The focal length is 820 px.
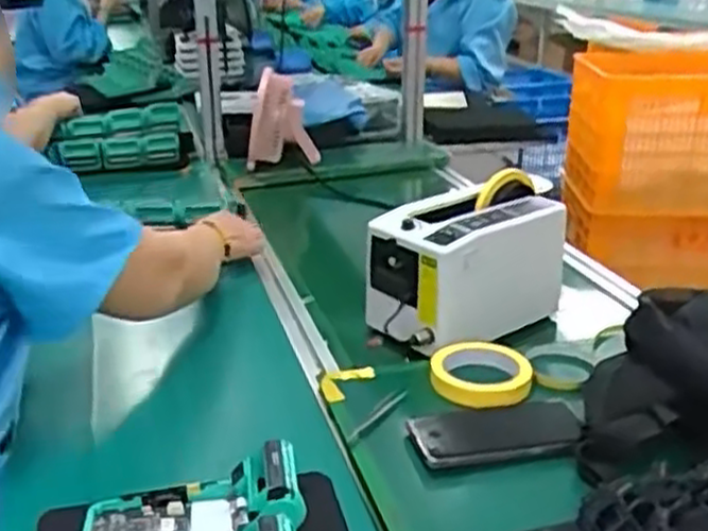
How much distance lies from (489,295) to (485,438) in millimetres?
245

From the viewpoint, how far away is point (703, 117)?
2558 millimetres

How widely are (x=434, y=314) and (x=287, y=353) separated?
0.364m

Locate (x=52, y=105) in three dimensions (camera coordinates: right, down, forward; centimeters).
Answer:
(-57.5, -30.5, 153.8)

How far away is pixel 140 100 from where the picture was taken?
79.27 inches

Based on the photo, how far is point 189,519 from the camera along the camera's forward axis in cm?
65.8

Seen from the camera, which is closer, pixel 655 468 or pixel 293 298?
pixel 655 468

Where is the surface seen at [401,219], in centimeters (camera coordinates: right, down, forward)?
(5.9, -5.7, 101.0)

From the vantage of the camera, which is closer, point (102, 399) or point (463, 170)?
point (102, 399)

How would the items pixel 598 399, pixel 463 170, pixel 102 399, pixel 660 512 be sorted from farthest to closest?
1. pixel 463 170
2. pixel 102 399
3. pixel 598 399
4. pixel 660 512

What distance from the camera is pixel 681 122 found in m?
2.558

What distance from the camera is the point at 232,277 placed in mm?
1192

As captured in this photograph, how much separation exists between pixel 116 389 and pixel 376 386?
1.071 feet

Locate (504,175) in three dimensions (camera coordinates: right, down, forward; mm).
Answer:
(193, -115, 1055)

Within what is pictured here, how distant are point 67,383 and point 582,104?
2297 millimetres

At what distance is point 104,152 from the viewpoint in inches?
65.68

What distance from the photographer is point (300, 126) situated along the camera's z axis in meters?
1.891

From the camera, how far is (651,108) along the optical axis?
2.560 meters

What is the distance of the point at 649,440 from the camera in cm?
71.3

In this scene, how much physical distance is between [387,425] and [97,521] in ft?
0.931

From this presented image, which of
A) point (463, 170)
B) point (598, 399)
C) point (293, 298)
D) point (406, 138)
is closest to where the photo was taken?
point (598, 399)

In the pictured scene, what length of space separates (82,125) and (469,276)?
3.301 ft

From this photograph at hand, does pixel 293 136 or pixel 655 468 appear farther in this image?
pixel 293 136
